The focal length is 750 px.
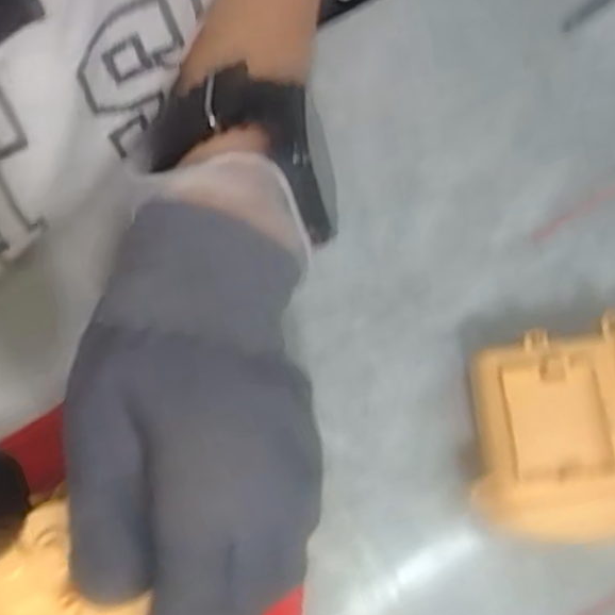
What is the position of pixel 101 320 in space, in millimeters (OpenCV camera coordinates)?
(-60, 4, 217)

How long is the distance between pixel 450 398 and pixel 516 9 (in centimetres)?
17.8

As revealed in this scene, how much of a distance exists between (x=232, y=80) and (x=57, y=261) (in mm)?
110

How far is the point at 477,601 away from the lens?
0.865 ft

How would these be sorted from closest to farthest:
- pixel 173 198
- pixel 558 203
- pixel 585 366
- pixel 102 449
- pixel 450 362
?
pixel 102 449, pixel 173 198, pixel 585 366, pixel 450 362, pixel 558 203

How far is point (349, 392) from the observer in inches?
11.63

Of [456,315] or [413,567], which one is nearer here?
[413,567]

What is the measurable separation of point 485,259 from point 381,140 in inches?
2.64

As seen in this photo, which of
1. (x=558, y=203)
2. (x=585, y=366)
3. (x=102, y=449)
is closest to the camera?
(x=102, y=449)

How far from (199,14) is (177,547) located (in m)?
0.168

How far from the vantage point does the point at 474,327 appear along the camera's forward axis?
11.80 inches

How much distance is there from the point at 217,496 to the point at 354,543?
9.0 centimetres

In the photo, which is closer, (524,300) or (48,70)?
(48,70)

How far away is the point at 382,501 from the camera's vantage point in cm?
27.6

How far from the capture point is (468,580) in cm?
26.6

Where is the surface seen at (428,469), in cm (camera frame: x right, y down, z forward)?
(4.6, 6.2, 28.0)

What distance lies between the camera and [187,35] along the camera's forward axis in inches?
10.27

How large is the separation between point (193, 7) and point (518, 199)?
0.492 ft

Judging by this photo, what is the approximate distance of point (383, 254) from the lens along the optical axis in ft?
1.020

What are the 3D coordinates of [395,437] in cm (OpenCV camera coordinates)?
(3.4, 5.1, 28.6)

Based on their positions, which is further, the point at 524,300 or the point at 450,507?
the point at 524,300

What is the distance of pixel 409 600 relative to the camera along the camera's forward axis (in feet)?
0.868

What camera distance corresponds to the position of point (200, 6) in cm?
25.6
